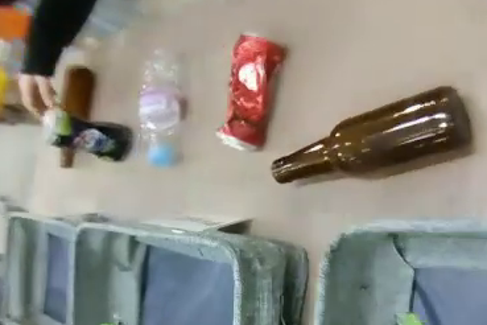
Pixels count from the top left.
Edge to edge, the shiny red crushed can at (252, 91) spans 2.1 in.
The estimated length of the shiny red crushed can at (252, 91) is 4.9 in.
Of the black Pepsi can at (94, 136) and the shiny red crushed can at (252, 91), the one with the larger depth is the black Pepsi can.
